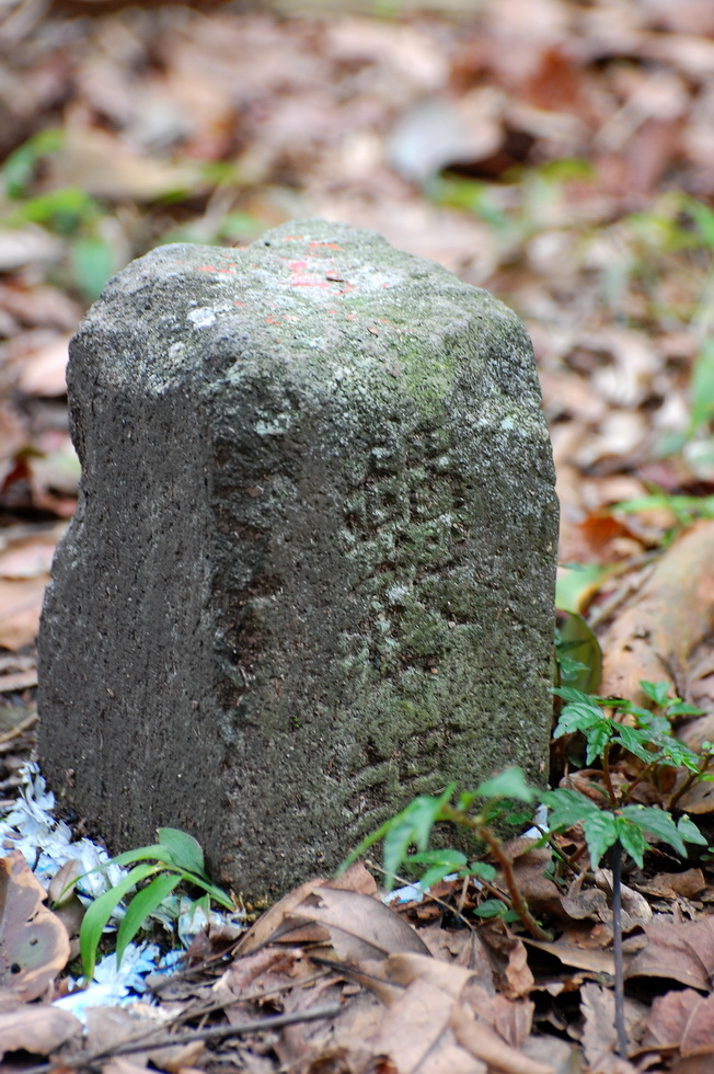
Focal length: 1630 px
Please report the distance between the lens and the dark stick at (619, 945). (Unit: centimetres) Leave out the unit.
53.3

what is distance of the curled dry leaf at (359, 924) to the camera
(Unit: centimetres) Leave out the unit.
53.9

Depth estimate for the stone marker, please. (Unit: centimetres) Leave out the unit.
53.4

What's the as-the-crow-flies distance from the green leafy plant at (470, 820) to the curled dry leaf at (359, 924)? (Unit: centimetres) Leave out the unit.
7.6

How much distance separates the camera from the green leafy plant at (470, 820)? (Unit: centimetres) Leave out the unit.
48.6

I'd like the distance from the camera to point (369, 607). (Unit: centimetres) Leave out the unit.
55.1

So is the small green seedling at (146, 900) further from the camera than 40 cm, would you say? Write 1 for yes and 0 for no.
1

